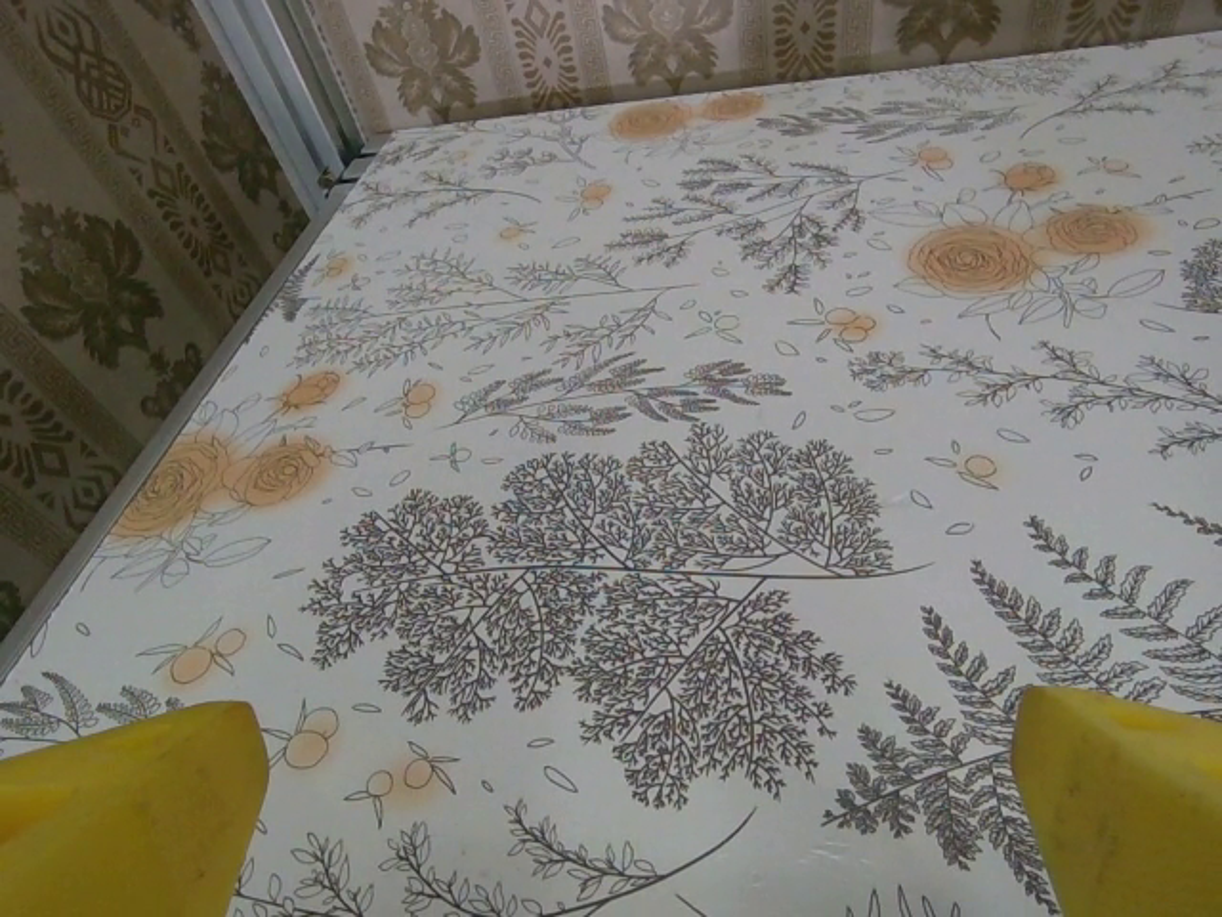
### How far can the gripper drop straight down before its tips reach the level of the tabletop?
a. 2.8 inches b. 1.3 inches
a

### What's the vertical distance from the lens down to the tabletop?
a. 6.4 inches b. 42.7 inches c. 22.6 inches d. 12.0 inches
a

